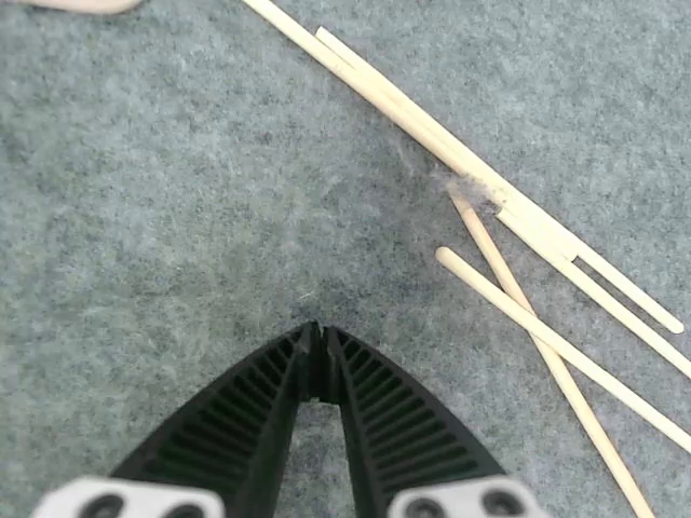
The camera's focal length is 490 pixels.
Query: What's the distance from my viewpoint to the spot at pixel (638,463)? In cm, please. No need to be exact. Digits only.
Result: 19
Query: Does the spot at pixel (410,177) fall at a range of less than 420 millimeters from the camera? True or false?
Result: true
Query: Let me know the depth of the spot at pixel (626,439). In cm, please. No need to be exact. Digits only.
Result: 19
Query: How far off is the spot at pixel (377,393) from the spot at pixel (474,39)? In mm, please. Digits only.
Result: 165
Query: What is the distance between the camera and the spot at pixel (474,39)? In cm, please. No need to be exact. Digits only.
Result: 21
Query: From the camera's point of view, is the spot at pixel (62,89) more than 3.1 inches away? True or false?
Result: true
